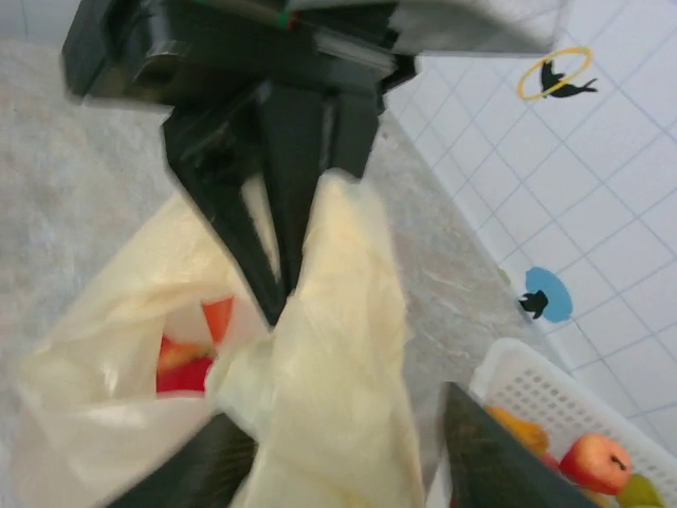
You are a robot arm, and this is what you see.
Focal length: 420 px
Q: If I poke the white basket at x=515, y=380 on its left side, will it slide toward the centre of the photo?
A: no
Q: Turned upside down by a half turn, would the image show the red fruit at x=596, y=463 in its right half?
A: no
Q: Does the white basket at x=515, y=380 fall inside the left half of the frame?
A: no
